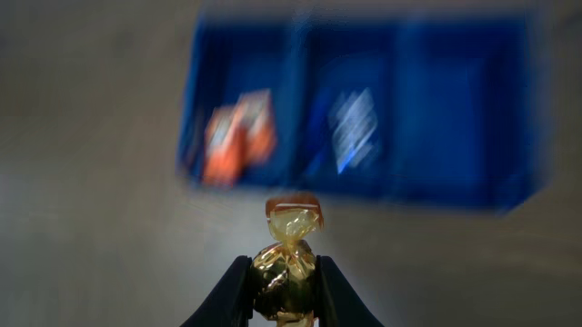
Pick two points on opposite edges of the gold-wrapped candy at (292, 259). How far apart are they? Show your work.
Physical size ≈ 1.8 cm
Edge pixels: (255, 256), (314, 262)
Apparent size = √((314 - 255)² + (262 - 256)²) = 59 px
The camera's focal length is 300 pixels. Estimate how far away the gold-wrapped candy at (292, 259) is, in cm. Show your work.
Depth = focal length × physical size / apparent size = 300 × 1.8 / 59 = 9.2 cm
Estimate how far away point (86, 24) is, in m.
0.374
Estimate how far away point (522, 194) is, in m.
0.243
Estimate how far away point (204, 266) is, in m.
0.310
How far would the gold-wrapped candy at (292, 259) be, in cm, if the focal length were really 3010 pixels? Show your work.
Depth = focal length × physical size / apparent size = 3010 × 1.8 / 59 = 91.8 cm
